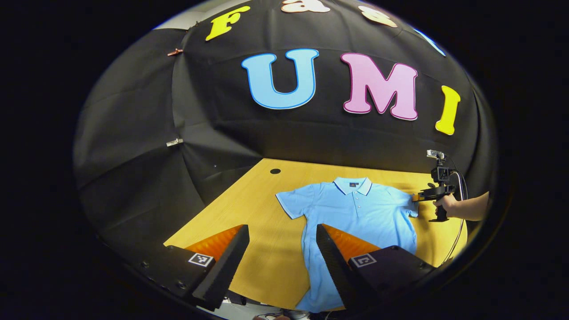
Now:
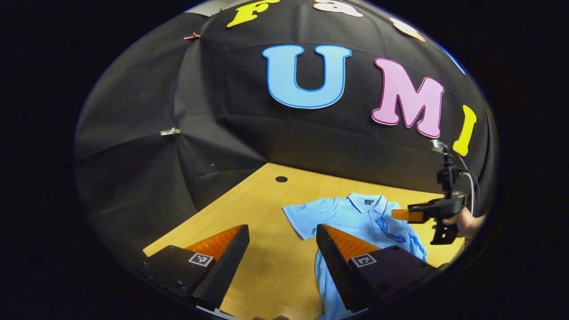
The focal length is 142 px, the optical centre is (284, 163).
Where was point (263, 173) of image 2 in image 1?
[259, 168]
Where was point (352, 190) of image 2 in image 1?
[338, 175]
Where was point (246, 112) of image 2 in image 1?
[237, 117]
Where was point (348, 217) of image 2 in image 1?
[333, 198]
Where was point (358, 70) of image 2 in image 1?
[327, 67]
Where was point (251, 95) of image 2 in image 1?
[239, 102]
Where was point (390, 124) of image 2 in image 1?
[362, 112]
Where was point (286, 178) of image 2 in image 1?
[279, 170]
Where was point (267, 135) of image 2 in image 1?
[258, 135]
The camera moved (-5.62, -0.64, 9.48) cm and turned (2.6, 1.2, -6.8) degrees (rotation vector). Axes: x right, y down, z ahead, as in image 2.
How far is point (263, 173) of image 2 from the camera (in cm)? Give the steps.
Match in image 1: (259, 168)
Lens distortion: small
With the camera's turn undone = (259, 168) rotated by (-2.6, -1.2, 6.8) degrees = (255, 171)
Parallax in x = 255 − 263 = -8 px, too small to triangulate
Depth ≈ 66.0 cm
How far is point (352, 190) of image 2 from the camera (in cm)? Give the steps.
Match in image 1: (338, 175)
Lens distortion: too large to triangulate
Depth ≈ 53.5 cm
